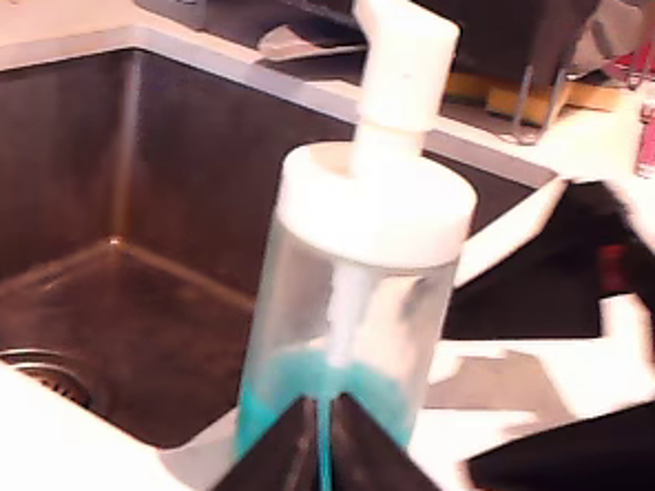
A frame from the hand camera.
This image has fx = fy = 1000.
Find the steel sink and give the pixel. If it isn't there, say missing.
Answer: (x=76, y=264)
